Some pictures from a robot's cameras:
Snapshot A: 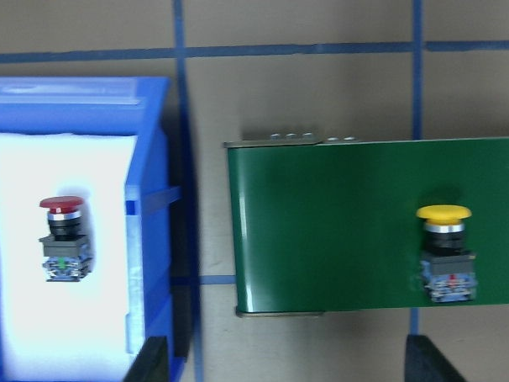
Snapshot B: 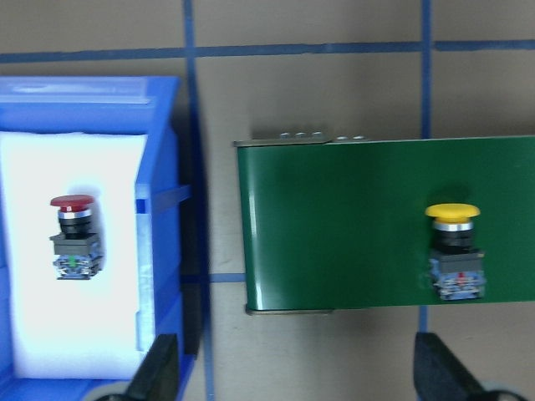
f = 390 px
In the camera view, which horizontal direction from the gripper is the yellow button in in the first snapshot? right
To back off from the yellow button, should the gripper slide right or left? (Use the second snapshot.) left
